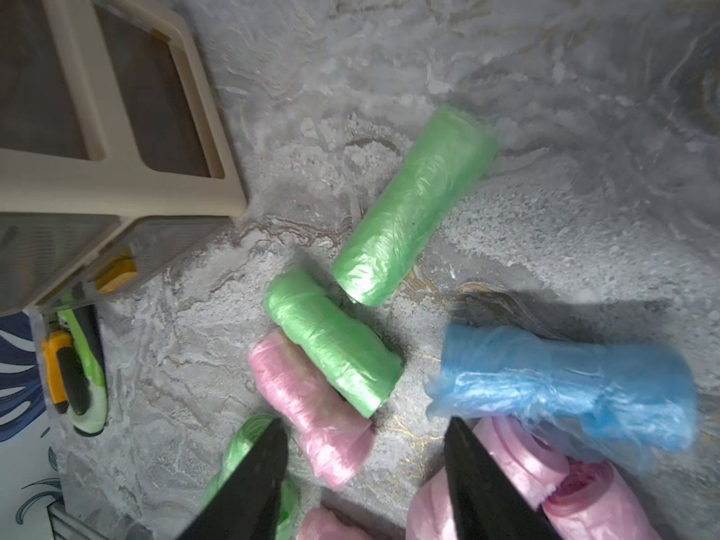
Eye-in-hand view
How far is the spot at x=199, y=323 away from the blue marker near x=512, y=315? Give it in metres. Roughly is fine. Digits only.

Blue marker not visible.

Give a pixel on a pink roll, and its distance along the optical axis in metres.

x=309, y=411, 0.20m

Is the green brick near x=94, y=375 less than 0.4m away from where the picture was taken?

Can't see any green brick.

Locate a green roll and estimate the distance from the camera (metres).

x=328, y=355, 0.19m

